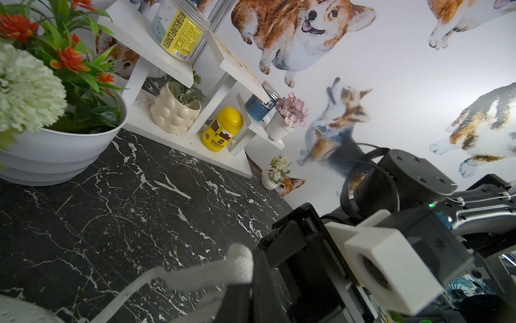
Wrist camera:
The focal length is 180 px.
What's the approach distance from the fingertips to the yellow container near 226,125 (cm)?
Approx. 40.6 centimetres.
What's the approach distance from the fingertips to the white flower pot near 174,117 (cm)?
Approx. 34.8 centimetres.
need to line the fingers up with the white flower pot near 174,117, which way, left or right?
Left.
